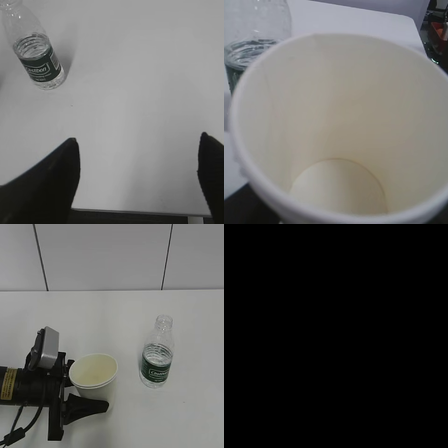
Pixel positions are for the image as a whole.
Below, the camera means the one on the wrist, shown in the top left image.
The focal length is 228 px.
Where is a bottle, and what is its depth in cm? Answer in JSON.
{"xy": [38, 58], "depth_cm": 36.0}
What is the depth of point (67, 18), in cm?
55.2
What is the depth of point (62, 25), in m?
0.537
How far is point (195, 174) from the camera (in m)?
0.330
